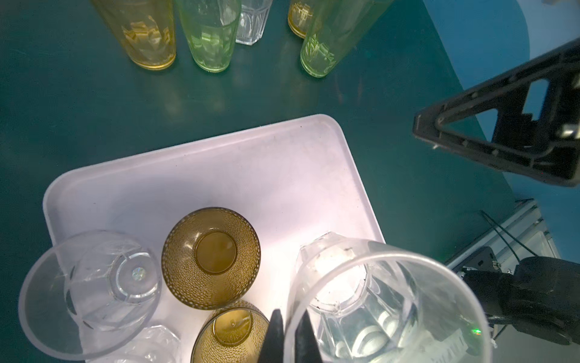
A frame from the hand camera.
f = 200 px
The surface at (174, 89) is at a depth of 10.7 inches.
Seen from the camera, the surface at (431, 120) lies at a depth of 5.3 inches.
As far as I can tell, the surface at (287, 55) is 13.3 inches from the camera.
Of the surface at (236, 69) and the surface at (205, 185), the one nearer the lens is the surface at (205, 185).
The surface at (347, 192) and the surface at (205, 185) are 8.3 inches apart.
Measured from the camera, the surface at (98, 113) is 9.5 inches away.
In camera coordinates, the surface at (347, 192) has a depth of 12.7 inches.
